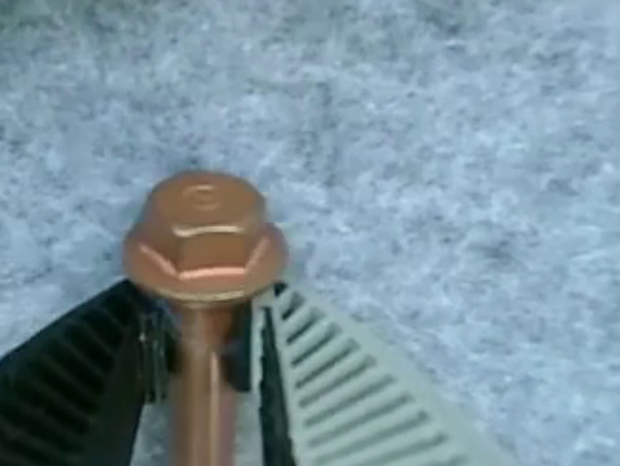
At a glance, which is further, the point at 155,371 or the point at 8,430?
the point at 155,371

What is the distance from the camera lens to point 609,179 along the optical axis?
0.370ft

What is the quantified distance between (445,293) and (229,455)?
3.8 centimetres

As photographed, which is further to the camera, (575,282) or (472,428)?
(575,282)

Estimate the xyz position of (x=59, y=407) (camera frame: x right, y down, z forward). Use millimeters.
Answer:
(-28, 19, 94)

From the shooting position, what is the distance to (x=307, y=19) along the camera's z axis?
99 millimetres

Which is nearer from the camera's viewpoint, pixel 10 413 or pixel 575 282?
pixel 10 413

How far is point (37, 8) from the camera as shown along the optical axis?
0.315ft

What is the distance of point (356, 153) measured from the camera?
108 millimetres

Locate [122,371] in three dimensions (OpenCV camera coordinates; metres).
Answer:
(-0.022, 0.017, 0.103)

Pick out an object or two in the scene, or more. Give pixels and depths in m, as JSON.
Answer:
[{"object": "bolt", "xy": [202, 248], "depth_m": 0.104}]

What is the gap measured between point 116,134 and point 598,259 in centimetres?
6.5

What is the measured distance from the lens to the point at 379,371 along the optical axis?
0.336 ft

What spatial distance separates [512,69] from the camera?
105mm

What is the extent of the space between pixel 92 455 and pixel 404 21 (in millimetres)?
59

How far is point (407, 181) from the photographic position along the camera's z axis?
4.37 inches

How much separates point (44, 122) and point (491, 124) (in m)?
0.055

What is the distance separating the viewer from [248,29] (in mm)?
99
